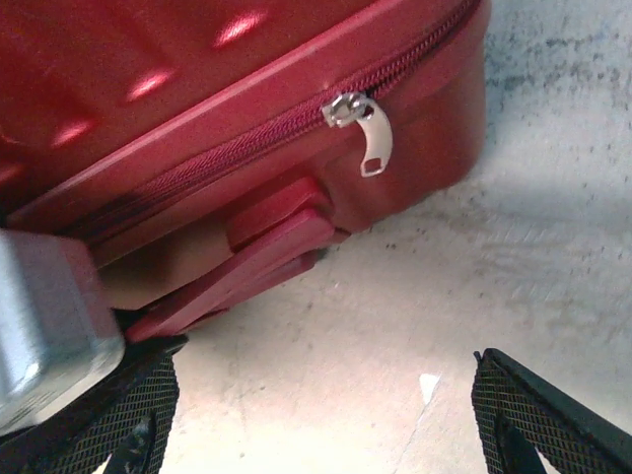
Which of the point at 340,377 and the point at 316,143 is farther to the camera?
the point at 340,377

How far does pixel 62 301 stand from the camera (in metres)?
0.10

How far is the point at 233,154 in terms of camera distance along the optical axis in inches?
5.28

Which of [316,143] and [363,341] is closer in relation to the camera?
[316,143]

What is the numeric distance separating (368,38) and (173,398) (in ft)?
0.36

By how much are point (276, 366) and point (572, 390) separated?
154 millimetres

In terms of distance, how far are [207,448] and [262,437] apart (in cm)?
3.8

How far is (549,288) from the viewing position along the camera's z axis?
0.646ft

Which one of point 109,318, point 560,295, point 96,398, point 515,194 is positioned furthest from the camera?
point 515,194

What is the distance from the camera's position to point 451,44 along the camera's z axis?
0.414 ft

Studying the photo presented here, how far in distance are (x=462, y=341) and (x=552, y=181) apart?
0.331 feet

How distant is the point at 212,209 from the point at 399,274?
0.12m

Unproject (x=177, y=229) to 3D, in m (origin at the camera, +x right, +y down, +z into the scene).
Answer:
(-0.059, -0.003, 0.169)

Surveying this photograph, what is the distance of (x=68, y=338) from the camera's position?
9.1 centimetres

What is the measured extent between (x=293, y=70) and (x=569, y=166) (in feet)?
0.57

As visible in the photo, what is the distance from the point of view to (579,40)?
23.8 cm

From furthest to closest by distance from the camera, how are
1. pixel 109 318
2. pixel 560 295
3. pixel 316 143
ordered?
1. pixel 560 295
2. pixel 316 143
3. pixel 109 318

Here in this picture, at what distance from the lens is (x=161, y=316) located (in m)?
0.18

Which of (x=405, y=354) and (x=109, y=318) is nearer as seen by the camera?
(x=109, y=318)

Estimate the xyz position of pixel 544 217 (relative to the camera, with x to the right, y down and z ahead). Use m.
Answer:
(0.122, -0.010, 0.210)

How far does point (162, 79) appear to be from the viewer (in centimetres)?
10.9

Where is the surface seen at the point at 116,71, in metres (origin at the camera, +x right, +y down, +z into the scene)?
(-0.053, -0.043, 0.104)

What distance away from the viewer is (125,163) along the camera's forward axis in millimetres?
127
